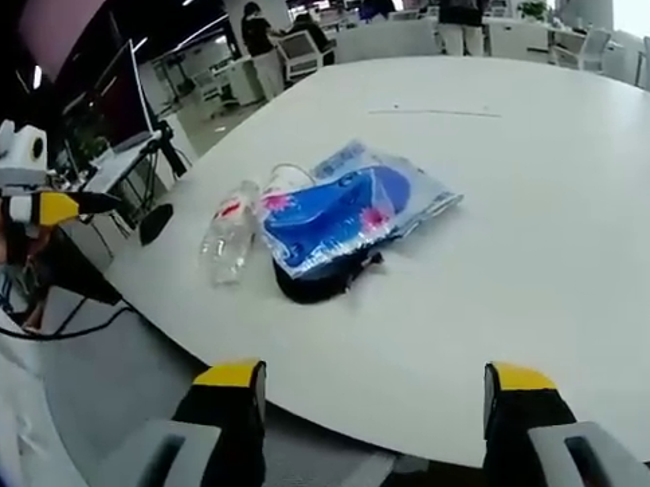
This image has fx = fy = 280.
**Question:** which is deeper the spot at x=583, y=66 or the counter @ x=574, y=184
1: the spot at x=583, y=66
2: the counter @ x=574, y=184
**Answer:** 1: the spot at x=583, y=66

**Question:** What is the distance between the camera and the spot at x=470, y=474?
1: 13.7 centimeters
2: 19.2 centimeters
3: 26.9 centimeters
4: 9.8 centimeters
**Answer:** 1: 13.7 centimeters

**Question:** What's the camera's distance to the spot at x=324, y=15?
1: 272.9 centimeters
2: 584.3 centimeters
3: 1251.2 centimeters
**Answer:** 1: 272.9 centimeters

**Question:** How much farther away does the spot at x=429, y=11 sit than the spot at x=259, y=167?
1: 292.8 centimeters
2: 109.1 centimeters
3: 178.7 centimeters
4: 66.6 centimeters
**Answer:** 3: 178.7 centimeters

**Question:** Estimate how far from the lens the spot at x=390, y=240 is.
1: 30.2 centimeters
2: 141.7 centimeters
3: 65.4 centimeters
**Answer:** 1: 30.2 centimeters

**Question:** Work out how far the spot at x=321, y=4 is from the camera's viewpoint.
1: 520.2 centimeters
2: 72.1 centimeters
3: 269.2 centimeters
4: 139.3 centimeters
**Answer:** 3: 269.2 centimeters

